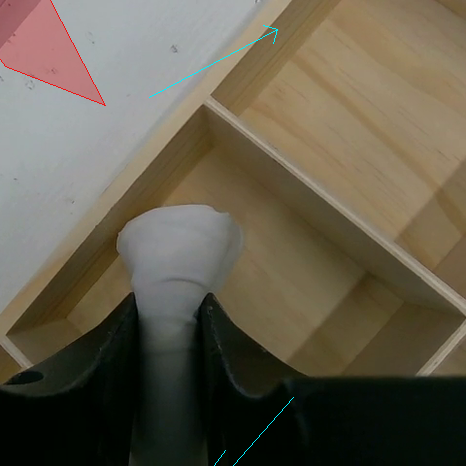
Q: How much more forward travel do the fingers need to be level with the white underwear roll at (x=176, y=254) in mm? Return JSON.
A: {"value_mm": 7}
